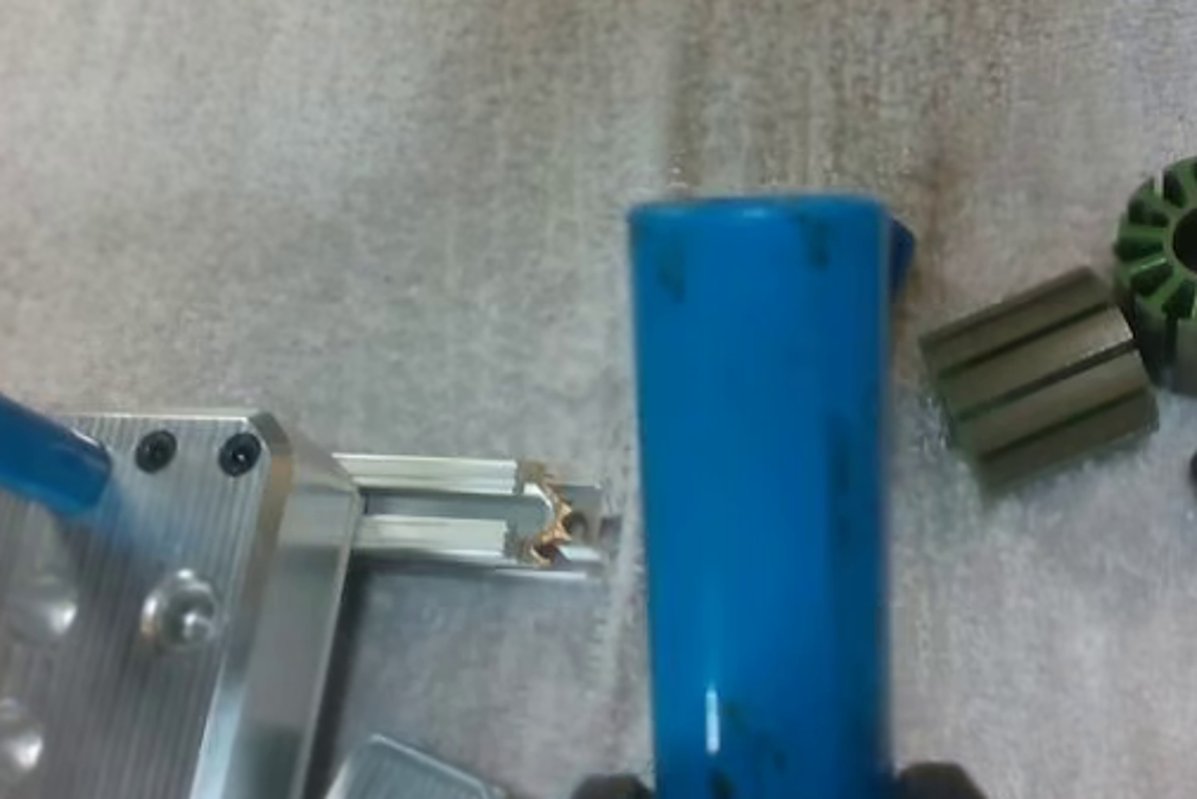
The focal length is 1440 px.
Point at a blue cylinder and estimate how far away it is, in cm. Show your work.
Position in the image: (762, 295)
Opposite edges: (650, 589), (885, 589)
Span in pixels = 885 - 650 = 235 px
True span ≈ 1.4 cm
Depth = focal length * true span / span in pixels = 1440 * 1.4 / 235 = 8.6 cm
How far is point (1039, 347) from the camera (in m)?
0.31
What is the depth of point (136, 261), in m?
0.43
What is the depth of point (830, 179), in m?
0.38
